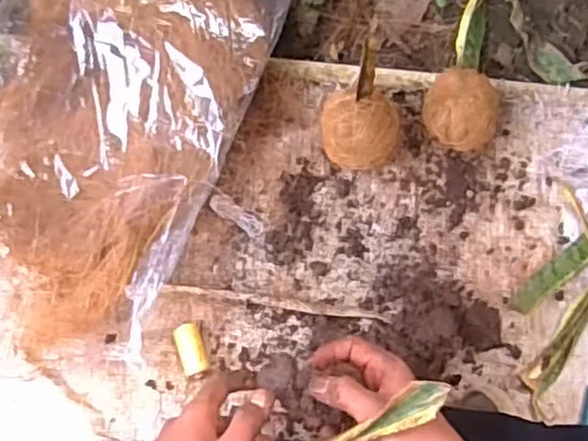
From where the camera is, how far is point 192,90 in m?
0.689

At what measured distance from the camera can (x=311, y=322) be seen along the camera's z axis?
702 millimetres

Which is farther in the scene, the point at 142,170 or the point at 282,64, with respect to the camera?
the point at 282,64

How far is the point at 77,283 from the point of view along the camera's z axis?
0.691m

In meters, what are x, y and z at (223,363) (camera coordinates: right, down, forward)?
(-0.072, 0.147, 0.701)

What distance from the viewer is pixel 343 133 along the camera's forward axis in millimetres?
682

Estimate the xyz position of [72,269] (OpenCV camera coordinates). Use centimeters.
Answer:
(-21.5, 4.8, 67.5)

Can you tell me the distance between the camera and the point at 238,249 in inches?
28.94

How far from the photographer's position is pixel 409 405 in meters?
0.438

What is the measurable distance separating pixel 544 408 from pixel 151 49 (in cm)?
53.4

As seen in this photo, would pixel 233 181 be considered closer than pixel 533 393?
No

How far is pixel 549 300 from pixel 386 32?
36.4 centimetres

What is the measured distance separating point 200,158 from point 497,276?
1.101 feet

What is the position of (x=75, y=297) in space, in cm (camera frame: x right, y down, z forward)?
(-21.6, 7.7, 68.9)

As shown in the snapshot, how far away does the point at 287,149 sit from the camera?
0.756 meters

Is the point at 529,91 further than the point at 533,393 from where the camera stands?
Yes

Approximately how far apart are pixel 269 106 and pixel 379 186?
15.1 cm

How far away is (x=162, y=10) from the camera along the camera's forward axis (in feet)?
2.284

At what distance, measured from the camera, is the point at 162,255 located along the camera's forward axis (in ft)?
2.177

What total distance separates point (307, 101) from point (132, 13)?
20.4cm

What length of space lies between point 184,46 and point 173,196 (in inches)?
5.96
